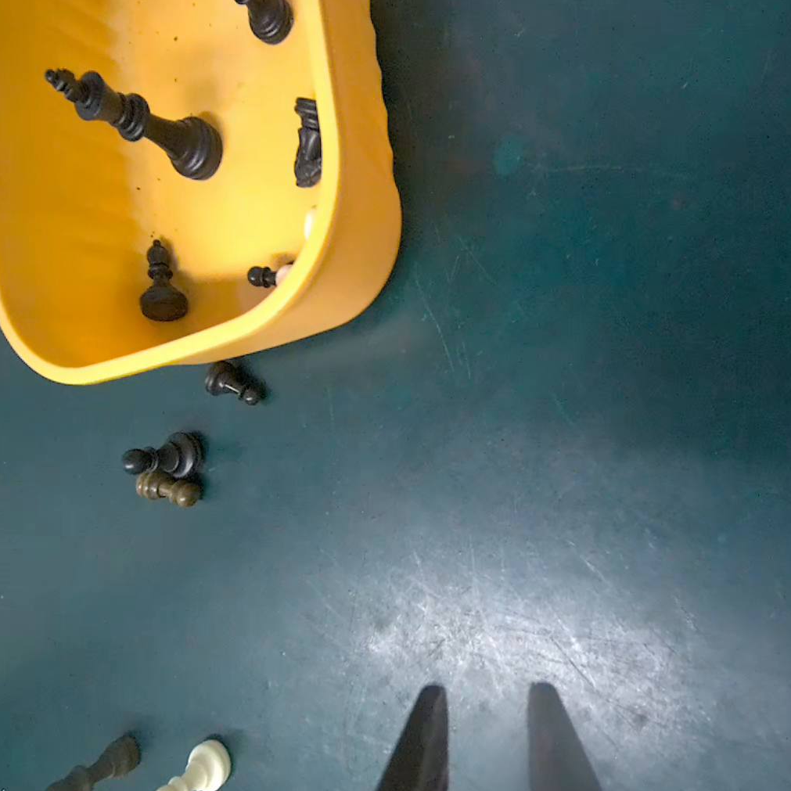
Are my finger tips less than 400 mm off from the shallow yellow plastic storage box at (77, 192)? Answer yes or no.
yes
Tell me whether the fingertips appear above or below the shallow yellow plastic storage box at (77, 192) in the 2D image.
below
